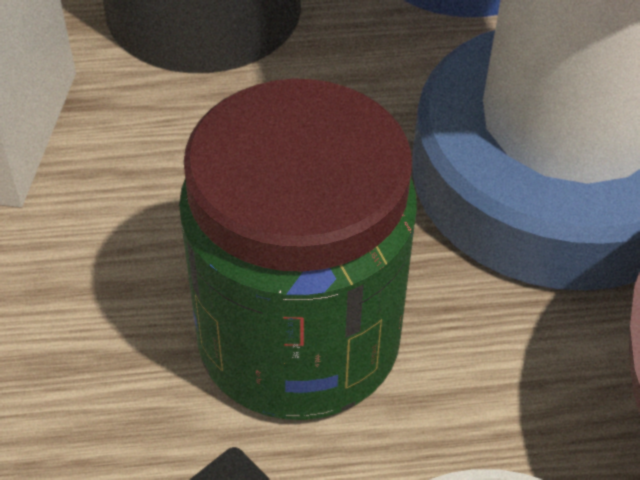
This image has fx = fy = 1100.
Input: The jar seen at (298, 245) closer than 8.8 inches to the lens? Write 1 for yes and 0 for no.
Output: 0
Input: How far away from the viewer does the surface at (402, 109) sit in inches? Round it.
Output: It's about 18 inches away.
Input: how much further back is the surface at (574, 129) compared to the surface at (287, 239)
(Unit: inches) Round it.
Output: Roughly 3 inches.
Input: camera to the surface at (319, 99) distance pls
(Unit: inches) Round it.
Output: The depth is 13 inches.
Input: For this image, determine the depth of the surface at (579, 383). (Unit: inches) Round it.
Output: I'd estimate 15 inches.
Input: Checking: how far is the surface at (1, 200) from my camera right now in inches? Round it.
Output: 17 inches.
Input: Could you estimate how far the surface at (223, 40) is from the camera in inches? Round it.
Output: It's roughly 18 inches from the lens.
